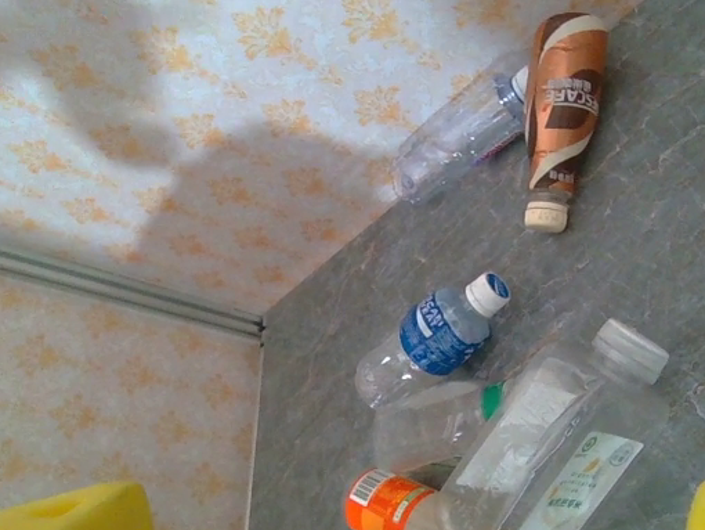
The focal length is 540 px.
Question: If y counts upward from the bottom of the image, does min(y of the white cap near x=487, y=294, y of the red-and-gold labelled bottle near x=567, y=68) equal the y of the white cap near x=487, y=294?
(A) yes
(B) no
Answer: A

Question: In pixel coordinates where y counts downward from the top row, which of the white cap near x=487, y=294 or the red-and-gold labelled bottle near x=567, y=68 has the smaller y value?
(A) the red-and-gold labelled bottle
(B) the white cap
Answer: A

